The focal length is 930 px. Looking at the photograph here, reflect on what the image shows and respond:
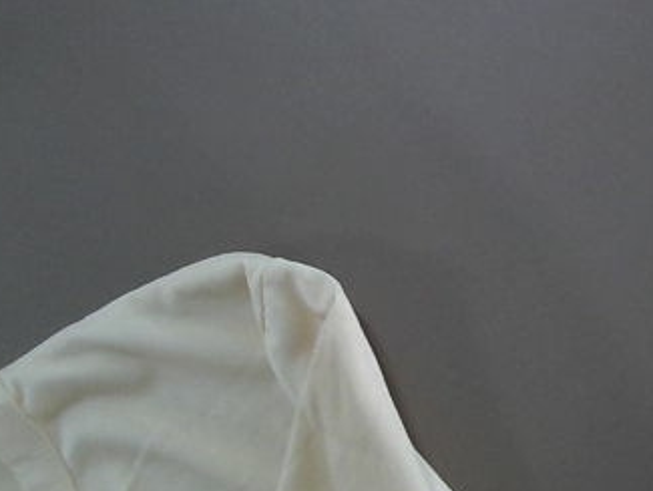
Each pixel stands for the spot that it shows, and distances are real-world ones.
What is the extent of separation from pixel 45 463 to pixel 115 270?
7.1 cm

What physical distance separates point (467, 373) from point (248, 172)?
0.336 ft

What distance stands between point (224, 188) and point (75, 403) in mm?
91

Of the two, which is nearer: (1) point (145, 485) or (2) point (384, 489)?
(2) point (384, 489)

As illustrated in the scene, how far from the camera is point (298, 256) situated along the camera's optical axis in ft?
1.06

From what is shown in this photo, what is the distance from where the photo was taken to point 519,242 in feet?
0.99

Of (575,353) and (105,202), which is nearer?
(575,353)

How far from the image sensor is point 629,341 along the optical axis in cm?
29.2

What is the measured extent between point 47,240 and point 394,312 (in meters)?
0.13

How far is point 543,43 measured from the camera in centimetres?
30.2

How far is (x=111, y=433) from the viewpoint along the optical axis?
0.34m

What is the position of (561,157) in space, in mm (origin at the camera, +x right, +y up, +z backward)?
(77, 29, -300)

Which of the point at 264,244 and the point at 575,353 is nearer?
the point at 575,353

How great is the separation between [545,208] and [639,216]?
0.03 meters

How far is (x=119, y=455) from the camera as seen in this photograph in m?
0.34

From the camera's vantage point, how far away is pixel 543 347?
300mm

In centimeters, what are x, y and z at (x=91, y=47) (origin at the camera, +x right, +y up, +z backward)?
(-8.4, 7.2, -34.6)

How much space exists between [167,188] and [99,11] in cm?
7.0

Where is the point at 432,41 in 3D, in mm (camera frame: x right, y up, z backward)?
(36, 70, -312)

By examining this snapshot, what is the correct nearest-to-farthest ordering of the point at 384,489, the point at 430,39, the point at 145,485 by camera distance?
the point at 384,489
the point at 430,39
the point at 145,485

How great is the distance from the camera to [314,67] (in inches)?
12.73

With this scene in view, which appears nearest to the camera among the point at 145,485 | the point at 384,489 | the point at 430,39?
the point at 384,489

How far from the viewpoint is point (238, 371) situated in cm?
32.6
